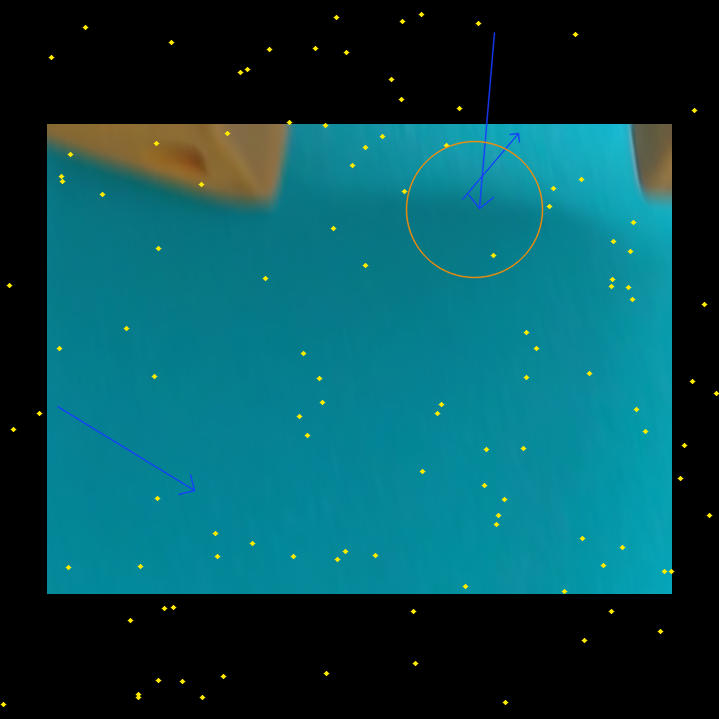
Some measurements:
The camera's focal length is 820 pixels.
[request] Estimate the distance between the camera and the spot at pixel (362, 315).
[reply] about 9.6 cm
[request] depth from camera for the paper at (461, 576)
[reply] about 8.9 cm
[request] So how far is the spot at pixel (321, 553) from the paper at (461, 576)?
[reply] about 1.6 cm
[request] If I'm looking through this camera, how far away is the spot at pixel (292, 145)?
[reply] about 10.1 cm
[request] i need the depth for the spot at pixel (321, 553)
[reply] about 8.7 cm
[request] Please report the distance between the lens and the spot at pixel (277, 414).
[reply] about 9.1 cm
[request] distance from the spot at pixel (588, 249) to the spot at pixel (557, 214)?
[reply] about 0.6 cm
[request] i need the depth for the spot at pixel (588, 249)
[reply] about 10.4 cm
